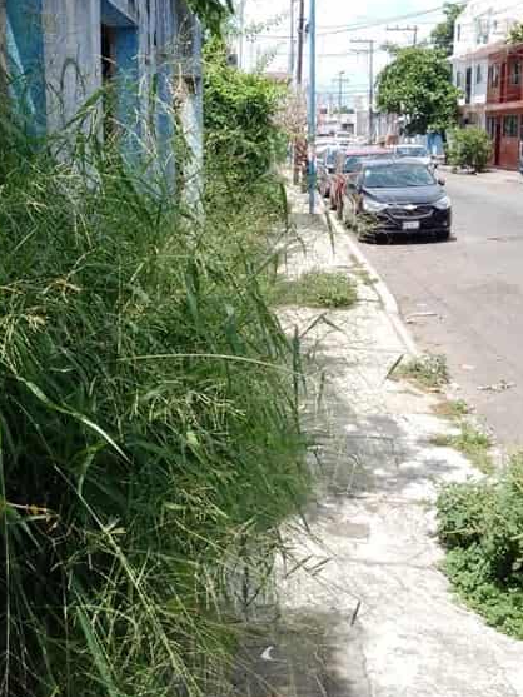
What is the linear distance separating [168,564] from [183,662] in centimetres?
21

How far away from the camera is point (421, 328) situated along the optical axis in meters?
10.2

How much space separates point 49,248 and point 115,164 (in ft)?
1.21

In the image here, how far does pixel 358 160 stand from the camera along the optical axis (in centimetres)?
1993

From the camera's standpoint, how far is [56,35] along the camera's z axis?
3172mm

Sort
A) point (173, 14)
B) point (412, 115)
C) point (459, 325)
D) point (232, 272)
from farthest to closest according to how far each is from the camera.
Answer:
1. point (412, 115)
2. point (459, 325)
3. point (173, 14)
4. point (232, 272)

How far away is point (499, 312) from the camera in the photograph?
10.9 meters

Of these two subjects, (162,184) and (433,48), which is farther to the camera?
(433,48)

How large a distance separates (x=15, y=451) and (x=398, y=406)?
5563mm

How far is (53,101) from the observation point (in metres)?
2.88

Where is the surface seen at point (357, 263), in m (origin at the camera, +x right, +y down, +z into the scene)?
(1.40, -1.26, 14.37)

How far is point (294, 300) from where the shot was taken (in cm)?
289

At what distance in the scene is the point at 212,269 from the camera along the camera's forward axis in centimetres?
219

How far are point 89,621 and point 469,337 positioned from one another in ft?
26.9

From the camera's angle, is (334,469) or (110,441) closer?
(110,441)

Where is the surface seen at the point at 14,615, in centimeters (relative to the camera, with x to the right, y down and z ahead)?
(-52, 56, 204)

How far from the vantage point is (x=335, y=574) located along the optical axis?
4.46m

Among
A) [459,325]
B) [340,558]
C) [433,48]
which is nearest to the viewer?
[340,558]

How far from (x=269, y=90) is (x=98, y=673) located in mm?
8405

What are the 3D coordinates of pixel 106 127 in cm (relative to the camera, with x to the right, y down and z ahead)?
(-41, -59, 252)

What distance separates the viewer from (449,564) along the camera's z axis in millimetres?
4515

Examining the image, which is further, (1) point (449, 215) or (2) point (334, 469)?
(1) point (449, 215)

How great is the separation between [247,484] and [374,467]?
12.4 feet
